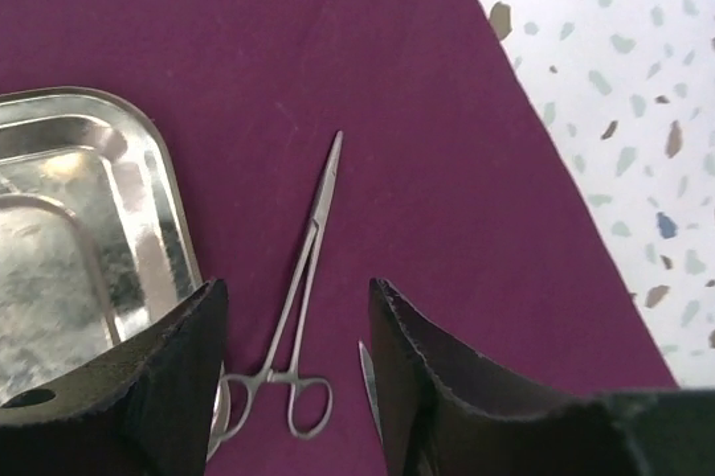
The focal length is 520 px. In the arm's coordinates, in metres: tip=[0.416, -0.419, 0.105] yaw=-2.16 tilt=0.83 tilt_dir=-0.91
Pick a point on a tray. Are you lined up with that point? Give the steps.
Tray: at (44, 247)
Spot straight below the gripper: (245, 244)
Offset right in the image ≈ -0.078 m
Offset up in the image ≈ 0.003 m
Image right, in the arm's axes = (cos(yaw), sin(yaw)) = (cos(-2.16), sin(-2.16)) = (-0.556, -0.831)
Image up, in the arm's axes = (-sin(yaw), cos(yaw)) = (0.831, -0.556)
Move = offset right × image right + offset up × image up = -0.078 × (-0.556, -0.831) + 0.003 × (0.831, -0.556) = (0.046, 0.063) m
Target = tip + move = (0.416, -0.419) + (0.046, 0.063) = (0.462, -0.356) m
Length of the move = √(0.046² + 0.063²) = 0.078 m
Lined up (within 0.02 m)? 0.078 ≥ 0.02, so no
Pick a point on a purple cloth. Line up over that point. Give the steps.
Purple cloth: at (264, 13)
Spot straight below the gripper: (245, 244)
Offset right in the image ≈ 0.008 m
Offset up in the image ≈ 0.098 m
Image right, in the arm's axes = (cos(yaw), sin(yaw)) = (cos(-2.16), sin(-2.16)) = (-0.556, -0.831)
Image up, in the arm's axes = (-sin(yaw), cos(yaw)) = (0.831, -0.556)
Move = offset right × image right + offset up × image up = 0.008 × (-0.556, -0.831) + 0.098 × (0.831, -0.556) = (0.077, -0.061) m
Target = tip + move = (0.416, -0.419) + (0.077, -0.061) = (0.493, -0.480) m
Length of the move = √(0.077² + (-0.061)²) = 0.098 m
Lined up before moving (within 0.02 m)? 0.098 ≥ 0.02, so no
